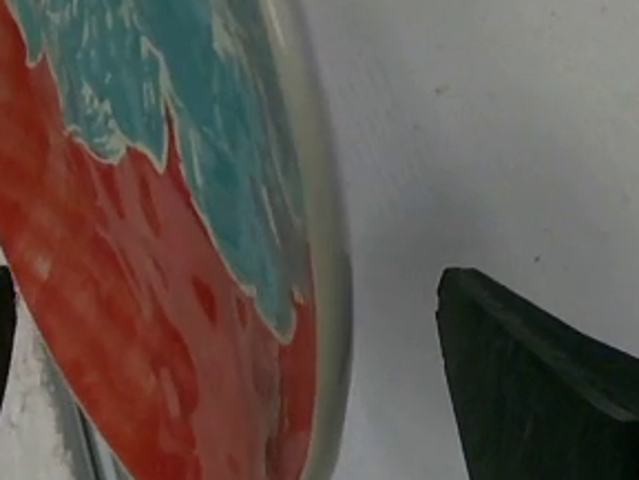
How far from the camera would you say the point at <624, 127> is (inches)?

13.9 in

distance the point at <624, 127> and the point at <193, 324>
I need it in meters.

0.226 m

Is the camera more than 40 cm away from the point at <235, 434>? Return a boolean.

false

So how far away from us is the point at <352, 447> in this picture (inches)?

14.9 in

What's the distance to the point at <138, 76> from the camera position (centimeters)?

18.8 cm

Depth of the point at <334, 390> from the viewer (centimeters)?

12.3 cm

